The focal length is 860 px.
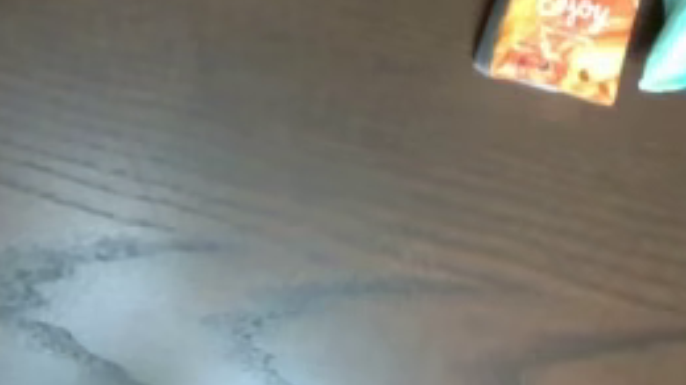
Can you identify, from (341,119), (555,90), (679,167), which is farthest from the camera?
(679,167)

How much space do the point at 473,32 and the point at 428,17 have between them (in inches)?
0.76

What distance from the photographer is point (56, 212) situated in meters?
0.330

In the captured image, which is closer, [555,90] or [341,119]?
[555,90]

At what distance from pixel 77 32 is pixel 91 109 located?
0.029m

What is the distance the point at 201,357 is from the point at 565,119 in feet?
0.573

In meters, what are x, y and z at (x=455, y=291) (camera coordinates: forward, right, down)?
(0.357, 0.046, 0.040)

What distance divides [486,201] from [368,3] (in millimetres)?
94

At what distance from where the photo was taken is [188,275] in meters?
0.342

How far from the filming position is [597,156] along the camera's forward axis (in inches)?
13.85

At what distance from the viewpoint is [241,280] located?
344 millimetres

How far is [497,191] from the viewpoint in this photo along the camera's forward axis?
0.349m

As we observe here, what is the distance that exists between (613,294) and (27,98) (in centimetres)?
24.9

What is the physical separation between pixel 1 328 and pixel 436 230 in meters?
0.173

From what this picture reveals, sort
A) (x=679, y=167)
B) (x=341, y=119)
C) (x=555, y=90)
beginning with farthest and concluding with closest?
(x=679, y=167) > (x=341, y=119) > (x=555, y=90)

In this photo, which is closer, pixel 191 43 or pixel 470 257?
pixel 191 43

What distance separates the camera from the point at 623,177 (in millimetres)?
355

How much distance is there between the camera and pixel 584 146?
0.350 metres

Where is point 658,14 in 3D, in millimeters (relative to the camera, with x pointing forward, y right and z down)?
(340, 129, -73)

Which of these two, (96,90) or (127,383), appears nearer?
(96,90)

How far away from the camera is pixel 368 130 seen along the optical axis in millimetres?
338

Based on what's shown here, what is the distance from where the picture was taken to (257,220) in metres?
0.340

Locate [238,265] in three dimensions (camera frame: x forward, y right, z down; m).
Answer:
(0.343, -0.041, 0.028)
